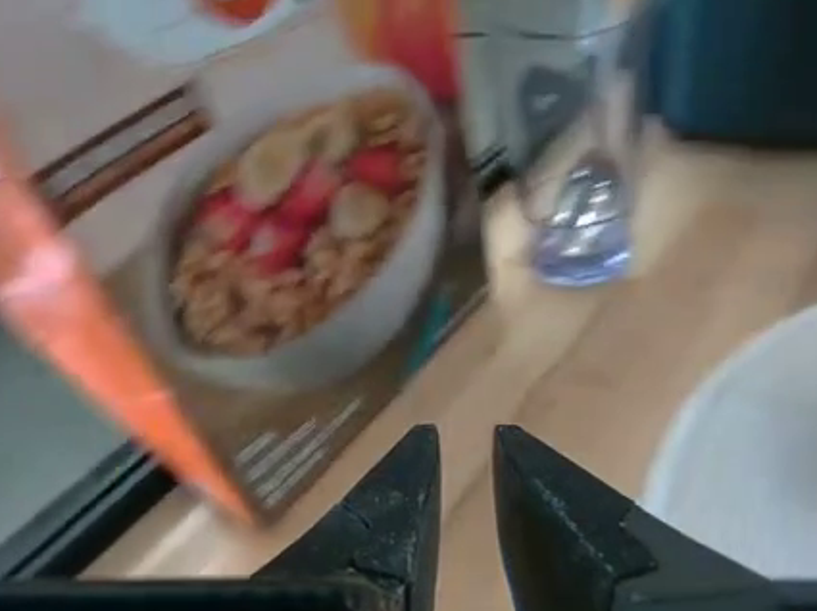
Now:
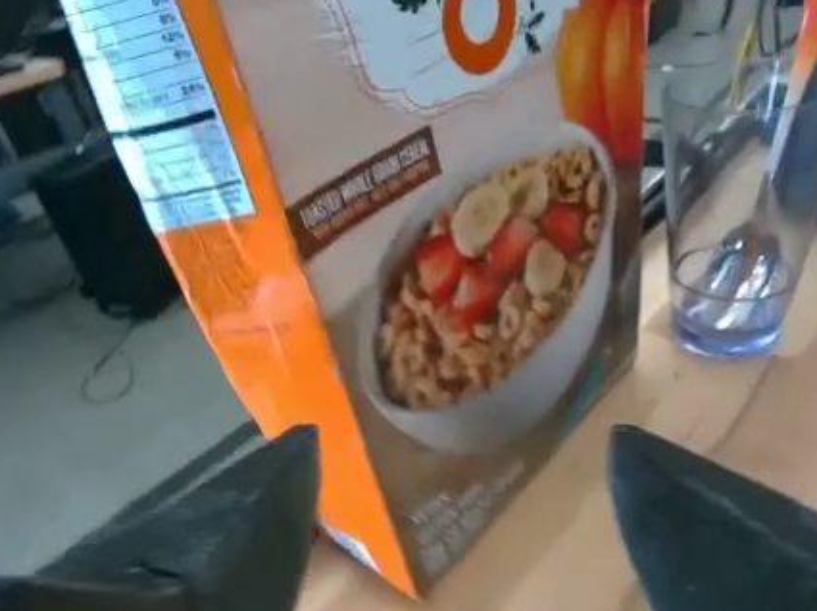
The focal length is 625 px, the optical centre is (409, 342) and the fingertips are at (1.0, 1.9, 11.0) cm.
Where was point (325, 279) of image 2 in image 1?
[90, 242]
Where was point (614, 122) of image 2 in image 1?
[424, 58]
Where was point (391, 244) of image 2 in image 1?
[165, 203]
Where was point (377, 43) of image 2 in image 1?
[113, 3]
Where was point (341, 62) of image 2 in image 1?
[73, 24]
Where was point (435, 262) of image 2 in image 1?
[223, 216]
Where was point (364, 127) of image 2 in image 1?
[116, 86]
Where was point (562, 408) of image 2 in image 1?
[402, 343]
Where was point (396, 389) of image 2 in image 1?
[198, 340]
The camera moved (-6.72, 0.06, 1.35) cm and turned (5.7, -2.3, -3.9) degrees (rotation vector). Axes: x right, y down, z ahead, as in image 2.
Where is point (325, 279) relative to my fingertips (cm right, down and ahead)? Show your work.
Match in image 1: (90, 242)
Lens distortion: small
Corrected for the turn = (90, 242) rotated by (-5.7, 2.3, 3.9) degrees = (130, 286)
Parallax in x = 130 − 325 = -195 px
Pixels from centre = 130 − 409 = -279 px
Depth = (focal length × move right − pixels from centre × move ahead) ÷ parallax = (625 × (-6.72) − (-279) × 1.35) ÷ (-195) = (-4200 − (-376.65)) ÷ (-195) = -3823.35 ÷ (-195) = 19.6 cm
Right of the camera = (x − centre x) × depth ÷ focal length = (325 − 409) × 19.6 ÷ 625 = -2.6 cm
Down from the camera = (y − centre y) × depth ÷ focal length = (279 − 342) × 19.6 ÷ 625 = -2.0 cm
Offset = (right, down, depth) − fingertips = (-2.6, -2.0, 19.6) − (1.0, 1.9, 11.0) = (-3.6, -3.9, 8.6) cm
Is that point where the fingertips would close? no
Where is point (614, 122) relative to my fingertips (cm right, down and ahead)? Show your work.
Match in image 1: (424, 58)
Lens distortion: small
Corrected for the turn = (424, 58) rotated by (-5.7, 2.3, 3.9) degrees = (465, 132)
Parallax in x = 465 − 614 = -149 px
Pixels from centre = 465 − 409 = 56 px
Depth = (focal length × move right − pixels from centre × move ahead) ÷ parallax = (625 × (-6.72) − 56 × 1.35) ÷ (-149) = (-4200 − 75.6) ÷ (-149) = -4275.6 ÷ (-149) = 28.7 cm
Right of the camera = (x − centre x) × depth ÷ focal length = (614 − 409) × 28.7 ÷ 625 = 9.4 cm
Down from the camera = (y − centre y) × depth ÷ focal length = (122 − 342) × 28.7 ÷ 625 = -10.1 cm
Offset = (right, down, depth) − fingertips = (9.4, -10.1, 28.7) − (1.0, 1.9, 11.0) = (8.4, -12.0, 17.7) cm
Is that point where the fingertips would close? no
